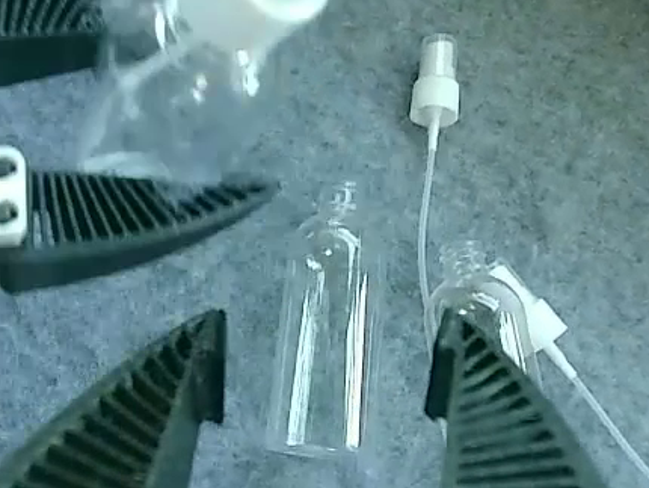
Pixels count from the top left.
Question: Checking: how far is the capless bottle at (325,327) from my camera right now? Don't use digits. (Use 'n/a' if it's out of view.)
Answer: Twenty-nine centimetres

